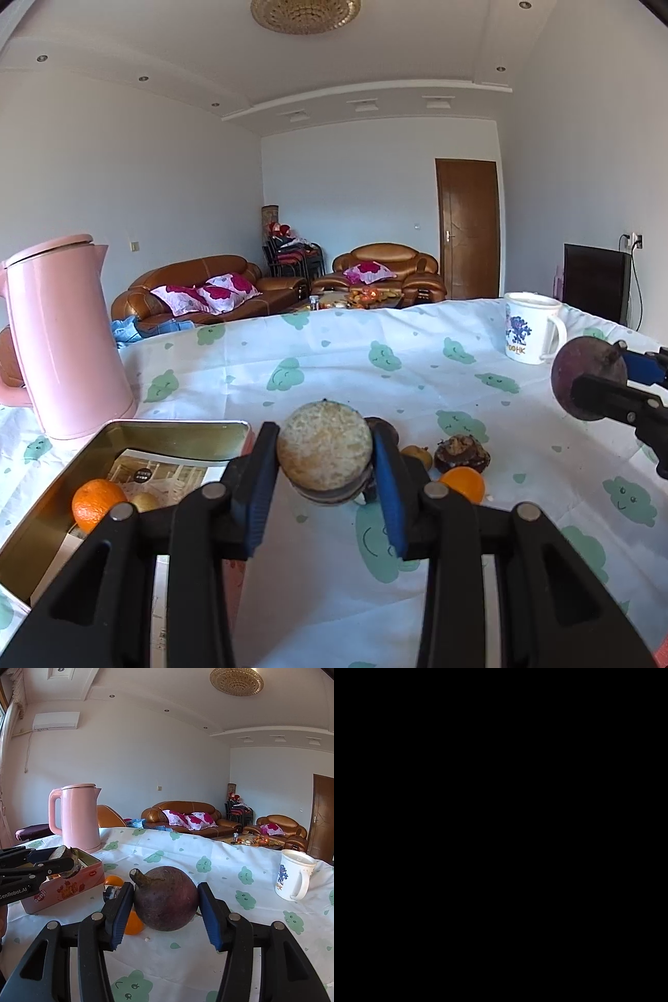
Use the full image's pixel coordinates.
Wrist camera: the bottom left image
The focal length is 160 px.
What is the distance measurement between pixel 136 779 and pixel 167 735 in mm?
1240

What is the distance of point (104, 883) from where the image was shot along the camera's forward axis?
271 mm

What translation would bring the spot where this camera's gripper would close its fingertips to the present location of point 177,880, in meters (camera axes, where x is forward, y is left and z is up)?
(-0.026, -0.008, 0.015)

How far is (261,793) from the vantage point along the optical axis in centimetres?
366.0

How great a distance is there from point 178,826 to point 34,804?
7.715 feet

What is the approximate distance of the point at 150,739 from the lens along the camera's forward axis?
8.902 feet

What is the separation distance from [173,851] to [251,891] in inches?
10.01

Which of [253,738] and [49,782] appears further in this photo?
[253,738]

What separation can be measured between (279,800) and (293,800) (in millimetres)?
397

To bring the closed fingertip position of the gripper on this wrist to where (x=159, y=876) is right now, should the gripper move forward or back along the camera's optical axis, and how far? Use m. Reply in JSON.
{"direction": "back", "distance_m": 0.025}

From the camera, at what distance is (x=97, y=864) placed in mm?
299

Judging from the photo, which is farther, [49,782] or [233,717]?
[233,717]

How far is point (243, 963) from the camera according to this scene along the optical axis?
39 millimetres

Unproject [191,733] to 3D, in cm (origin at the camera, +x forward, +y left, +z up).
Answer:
(325.8, -61.7, 250.2)

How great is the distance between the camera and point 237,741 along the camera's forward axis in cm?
361.4

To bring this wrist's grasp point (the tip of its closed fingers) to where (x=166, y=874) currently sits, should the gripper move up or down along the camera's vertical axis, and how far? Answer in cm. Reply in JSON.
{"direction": "up", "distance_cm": 1.8}

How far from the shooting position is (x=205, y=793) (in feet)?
12.681

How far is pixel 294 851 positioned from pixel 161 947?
1.192 feet

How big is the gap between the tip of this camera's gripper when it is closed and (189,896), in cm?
3.4

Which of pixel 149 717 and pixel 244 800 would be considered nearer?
pixel 149 717

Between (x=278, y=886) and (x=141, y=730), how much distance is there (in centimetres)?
322.2

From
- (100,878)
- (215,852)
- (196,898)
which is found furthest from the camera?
(215,852)

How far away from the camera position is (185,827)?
2582 mm

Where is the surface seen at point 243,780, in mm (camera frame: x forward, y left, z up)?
(4072, -2224, 1616)

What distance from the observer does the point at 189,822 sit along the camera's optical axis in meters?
2.748

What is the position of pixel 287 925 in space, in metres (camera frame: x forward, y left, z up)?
(0.181, -0.215, -0.153)

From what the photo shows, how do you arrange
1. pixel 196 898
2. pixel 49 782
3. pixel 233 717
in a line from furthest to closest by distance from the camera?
pixel 233 717
pixel 49 782
pixel 196 898
